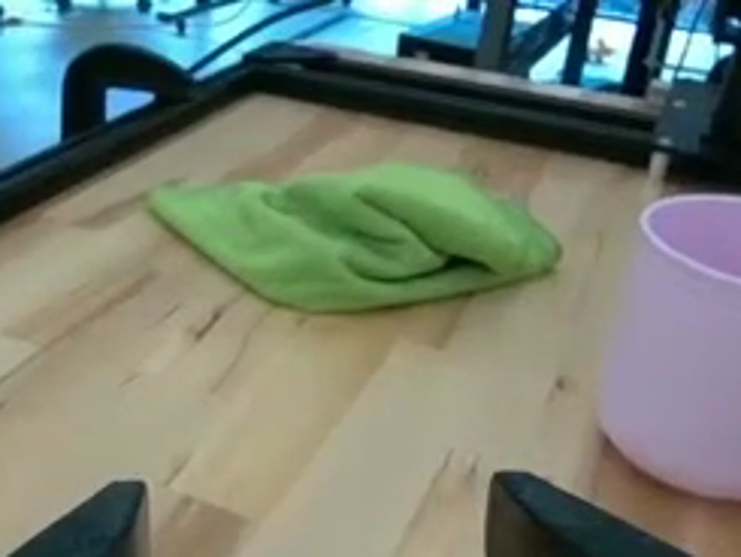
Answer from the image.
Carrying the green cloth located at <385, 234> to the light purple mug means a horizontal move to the right in the frame.
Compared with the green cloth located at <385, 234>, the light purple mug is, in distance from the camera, closer.
